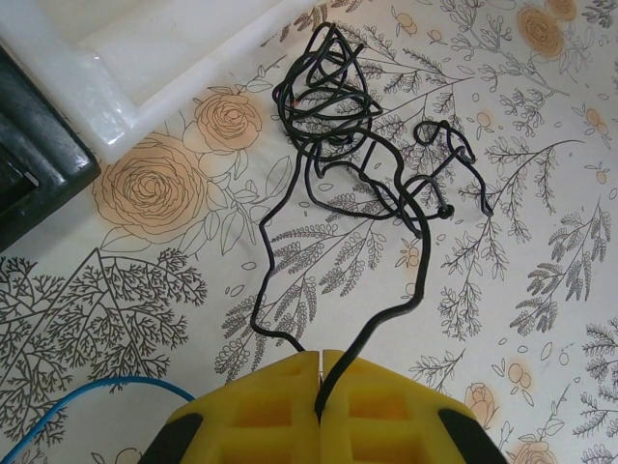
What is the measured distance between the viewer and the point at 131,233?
13.2 cm

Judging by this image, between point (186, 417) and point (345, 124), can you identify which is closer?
point (186, 417)

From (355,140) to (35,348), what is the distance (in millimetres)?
144

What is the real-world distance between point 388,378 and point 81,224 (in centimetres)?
11.2

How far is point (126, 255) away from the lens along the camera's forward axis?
0.129 m

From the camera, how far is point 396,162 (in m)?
0.178

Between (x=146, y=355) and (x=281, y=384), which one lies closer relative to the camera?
(x=281, y=384)

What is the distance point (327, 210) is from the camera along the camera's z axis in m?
0.160

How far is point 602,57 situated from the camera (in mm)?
261

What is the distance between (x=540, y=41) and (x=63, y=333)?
0.991 feet

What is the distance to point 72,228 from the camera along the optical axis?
0.413 ft

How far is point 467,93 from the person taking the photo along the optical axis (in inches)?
8.14

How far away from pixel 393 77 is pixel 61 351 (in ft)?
0.600

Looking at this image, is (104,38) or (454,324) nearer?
(104,38)

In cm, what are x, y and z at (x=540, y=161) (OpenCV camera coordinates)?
(13.0, -4.0, 21.2)

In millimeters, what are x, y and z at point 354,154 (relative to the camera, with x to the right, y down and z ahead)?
(19, -36, 172)

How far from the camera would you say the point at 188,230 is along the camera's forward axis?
0.139m

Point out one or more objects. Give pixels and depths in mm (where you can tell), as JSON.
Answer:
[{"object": "black cable", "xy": [326, 120]}, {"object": "desk", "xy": [541, 290], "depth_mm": 189}, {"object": "white bin", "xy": [126, 58], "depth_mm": 102}, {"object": "blue cable", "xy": [107, 382]}]
